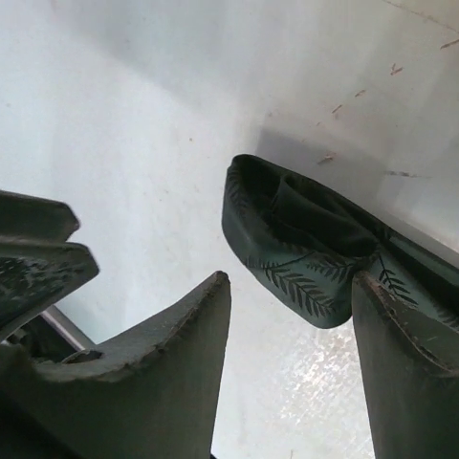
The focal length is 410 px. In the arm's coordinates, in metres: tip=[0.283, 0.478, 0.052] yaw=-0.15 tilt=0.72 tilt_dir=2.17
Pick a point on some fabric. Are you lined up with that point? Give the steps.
Fabric: pixel (306, 239)
Spot straight below the gripper: (293, 276)
Error right in the image ≈ 0.000 m
Error up in the image ≈ 0.010 m
Image right, in the arm's axes = (cos(yaw), sin(yaw)) = (cos(-0.15), sin(-0.15)) = (0.989, -0.149)
Image up, in the arm's axes = (-sin(yaw), cos(yaw)) = (0.149, 0.989)
Move = error right × image right + error up × image up = 0.000 × (0.989, -0.149) + 0.010 × (0.149, 0.989) = (0.001, 0.010) m
New position = tip + move = (0.283, 0.478) + (0.001, 0.010) = (0.284, 0.488) m
Distance to move = √(0.001² + 0.010²) = 0.010 m
Lined up (within 0.02 m)? 0.010 < 0.02, so yes
